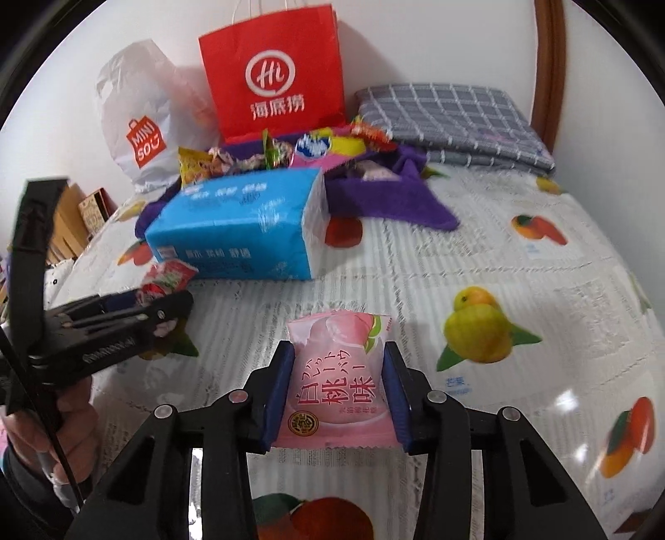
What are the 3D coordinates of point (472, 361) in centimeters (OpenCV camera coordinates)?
(8.2, 4.8, 13.6)

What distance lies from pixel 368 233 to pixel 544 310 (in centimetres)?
16.8

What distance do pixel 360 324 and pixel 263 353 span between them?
77 millimetres

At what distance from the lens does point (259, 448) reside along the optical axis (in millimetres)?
63

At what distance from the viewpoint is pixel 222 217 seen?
16.8 centimetres

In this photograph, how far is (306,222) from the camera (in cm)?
17.0

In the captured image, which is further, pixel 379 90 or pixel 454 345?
pixel 379 90

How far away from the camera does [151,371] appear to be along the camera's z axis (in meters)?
0.15

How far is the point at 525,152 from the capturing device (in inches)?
11.30

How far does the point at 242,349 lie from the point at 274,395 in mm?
90

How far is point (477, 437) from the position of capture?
60 millimetres

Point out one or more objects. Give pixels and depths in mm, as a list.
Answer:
- fruit-print tablecloth (520, 291): 167 mm
- pink peach packet (337, 382): 95 mm

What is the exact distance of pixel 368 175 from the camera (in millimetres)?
268

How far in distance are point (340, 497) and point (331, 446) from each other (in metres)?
0.05

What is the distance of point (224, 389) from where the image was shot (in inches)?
5.46

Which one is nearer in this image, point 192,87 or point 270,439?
point 270,439

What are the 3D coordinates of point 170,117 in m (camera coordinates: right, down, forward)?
(-0.293, -0.289, 0.303)
